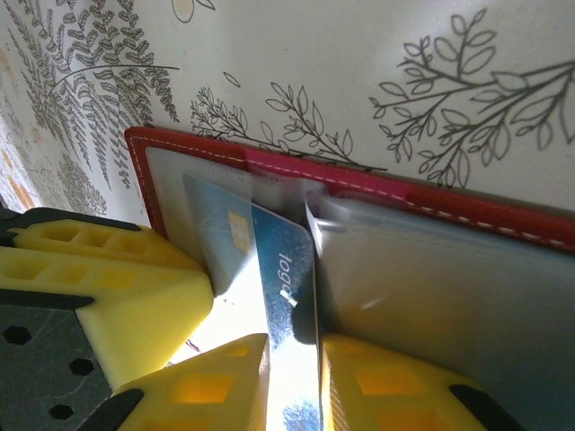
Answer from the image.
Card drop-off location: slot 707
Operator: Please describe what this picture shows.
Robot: A yellow and black gripper is at a blue card that is partly inside a clear pocket of a red-edged holder, which lies on a surface with a botanical print.
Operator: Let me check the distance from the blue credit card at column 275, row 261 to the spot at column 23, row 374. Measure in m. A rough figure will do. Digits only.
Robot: 0.07
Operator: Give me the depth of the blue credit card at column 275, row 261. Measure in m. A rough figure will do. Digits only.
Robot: 0.09
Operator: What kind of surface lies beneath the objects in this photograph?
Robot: The objects rest on a pale surface printed with leafy plant designs.
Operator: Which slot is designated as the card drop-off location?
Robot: Slot 707
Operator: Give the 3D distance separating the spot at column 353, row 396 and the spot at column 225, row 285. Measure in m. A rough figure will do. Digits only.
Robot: 0.06
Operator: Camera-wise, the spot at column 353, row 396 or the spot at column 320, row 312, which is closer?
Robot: spot at column 353, row 396
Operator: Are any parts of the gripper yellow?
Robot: Yes, they are.
